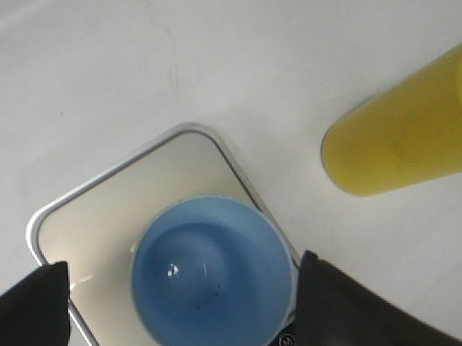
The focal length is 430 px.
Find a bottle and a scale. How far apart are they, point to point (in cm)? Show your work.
Bottle: at (397, 132), depth ~ 24.1 cm
Scale: at (99, 227), depth ~ 26.1 cm
Difference in the image plane ~ 17.9 cm
Depth difference = 26.1 - 24.1 = 2.0 cm
Distance = sqrt(difference in the image plane**2 + depth difference**2) = sqrt(17.9**2 + 2.0**2) = 18.0 cm
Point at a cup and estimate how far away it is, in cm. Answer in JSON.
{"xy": [213, 280], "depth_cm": 27.0}
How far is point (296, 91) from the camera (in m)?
0.338
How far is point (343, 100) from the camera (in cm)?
34.2
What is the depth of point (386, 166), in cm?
26.5
